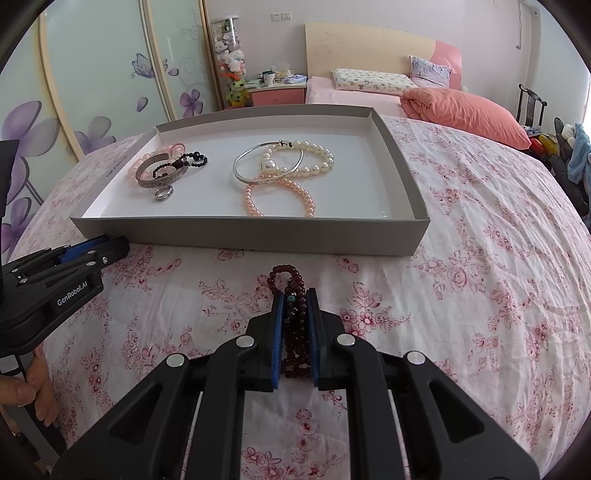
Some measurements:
Looking through the camera, point (203, 269) is about 15cm away.
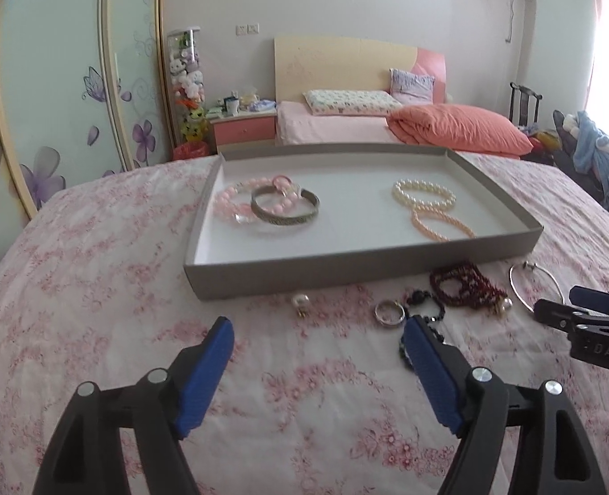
Looking through the camera, point (114, 133) is about 110cm away.
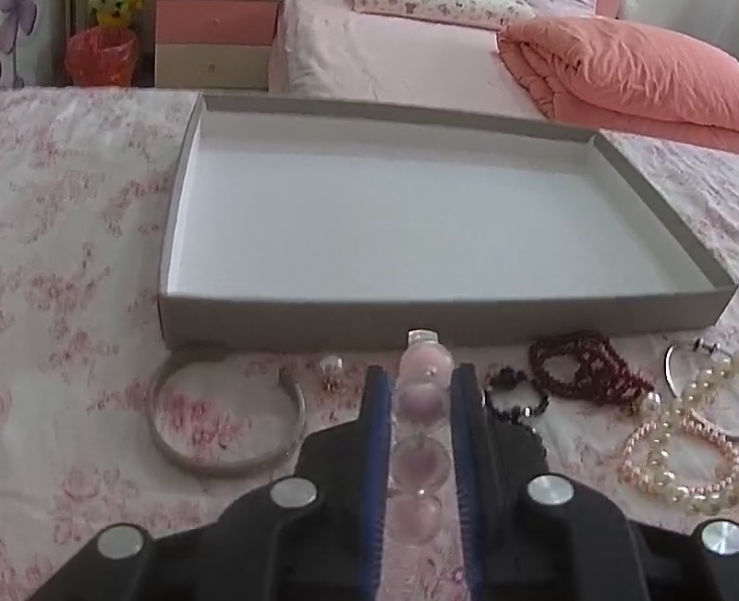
Looking through the camera, point (70, 363) is about 23cm away.
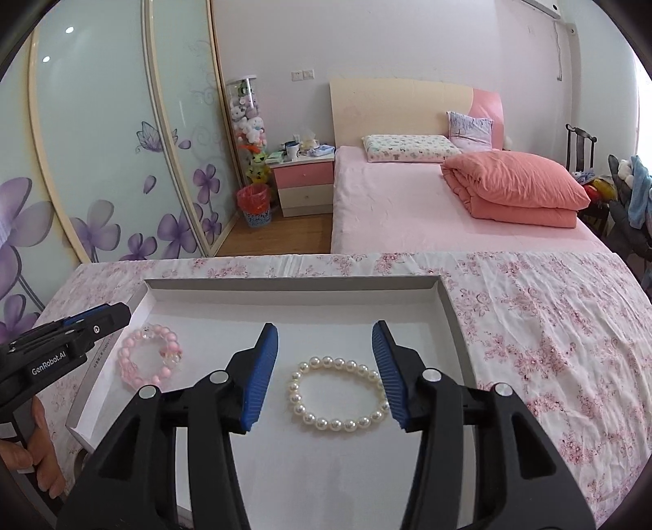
Looking through the camera, point (157, 169) is about 108cm away.
